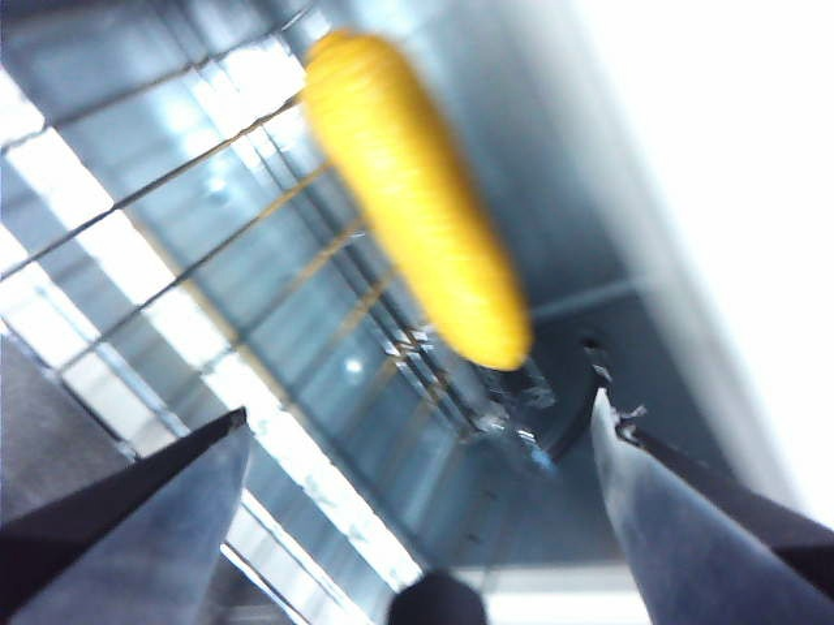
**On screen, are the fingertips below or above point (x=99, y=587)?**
In the camera image, the fingertips are above point (x=99, y=587).

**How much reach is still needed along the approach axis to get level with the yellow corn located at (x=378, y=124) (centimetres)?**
It's 8.7 centimetres.

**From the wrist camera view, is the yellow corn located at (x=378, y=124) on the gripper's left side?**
yep

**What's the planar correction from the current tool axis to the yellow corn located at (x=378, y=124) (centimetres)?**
You'd move 1.6 centimetres to the left and 6.0 centimetres up.

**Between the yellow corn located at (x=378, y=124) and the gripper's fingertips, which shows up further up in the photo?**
In the photo, the yellow corn located at (x=378, y=124) appears further up.

